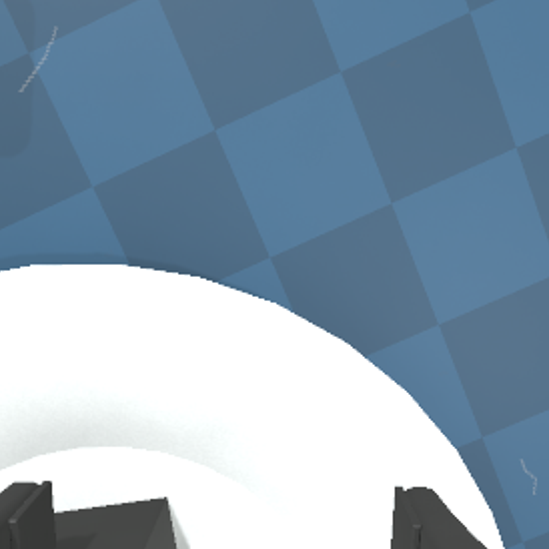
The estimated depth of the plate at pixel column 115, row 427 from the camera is 5.9 inches.
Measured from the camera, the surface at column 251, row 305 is 5.5 inches away.
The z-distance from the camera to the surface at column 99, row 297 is 5.6 inches.
